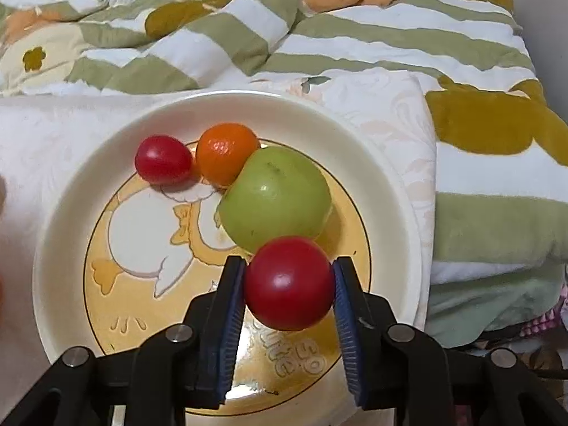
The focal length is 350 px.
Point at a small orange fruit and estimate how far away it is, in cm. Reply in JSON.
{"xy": [227, 146], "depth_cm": 18.0}
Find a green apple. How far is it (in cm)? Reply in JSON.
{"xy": [280, 194], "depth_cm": 14.4}
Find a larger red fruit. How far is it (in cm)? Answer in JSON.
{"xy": [290, 285], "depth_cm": 10.3}
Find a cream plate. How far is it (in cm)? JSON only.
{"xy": [124, 255], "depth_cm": 18.1}
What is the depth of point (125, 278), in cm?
17.4
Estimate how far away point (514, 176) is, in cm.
30.9
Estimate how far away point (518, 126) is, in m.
0.325
